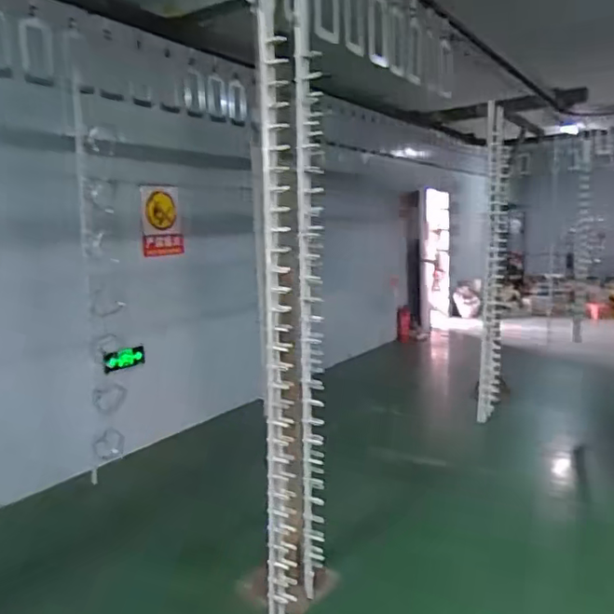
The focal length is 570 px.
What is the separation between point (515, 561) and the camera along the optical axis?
2054mm

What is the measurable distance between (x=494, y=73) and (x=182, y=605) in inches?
97.50

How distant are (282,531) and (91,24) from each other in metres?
1.733

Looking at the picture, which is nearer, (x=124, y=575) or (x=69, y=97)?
(x=124, y=575)

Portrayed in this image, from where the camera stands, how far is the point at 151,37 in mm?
2175

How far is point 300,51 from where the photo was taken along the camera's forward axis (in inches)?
53.66

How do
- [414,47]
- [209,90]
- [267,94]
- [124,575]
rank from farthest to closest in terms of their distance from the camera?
[209,90]
[414,47]
[124,575]
[267,94]

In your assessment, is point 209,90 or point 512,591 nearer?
point 512,591

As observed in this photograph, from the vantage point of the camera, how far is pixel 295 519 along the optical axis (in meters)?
1.506

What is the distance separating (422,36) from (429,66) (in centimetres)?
10.8

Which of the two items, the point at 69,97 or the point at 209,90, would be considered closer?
the point at 69,97

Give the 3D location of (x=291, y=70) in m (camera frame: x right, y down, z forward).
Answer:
(-0.038, -0.550, 1.329)

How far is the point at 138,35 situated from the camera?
6.967 ft

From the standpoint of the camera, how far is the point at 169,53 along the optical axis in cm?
223.4

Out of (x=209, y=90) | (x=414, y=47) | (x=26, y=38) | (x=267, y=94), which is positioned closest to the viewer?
(x=267, y=94)

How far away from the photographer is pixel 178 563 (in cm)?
155.9

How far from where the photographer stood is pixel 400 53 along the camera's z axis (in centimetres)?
187.5

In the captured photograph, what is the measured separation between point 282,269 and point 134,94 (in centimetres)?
122.7

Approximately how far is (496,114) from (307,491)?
2008 mm

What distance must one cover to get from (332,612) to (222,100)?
205.2 centimetres

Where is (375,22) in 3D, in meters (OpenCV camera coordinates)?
(0.199, -0.824, 1.667)

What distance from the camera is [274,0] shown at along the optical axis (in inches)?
49.83

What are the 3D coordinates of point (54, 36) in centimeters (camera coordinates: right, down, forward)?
(-79.7, -85.2, 177.9)
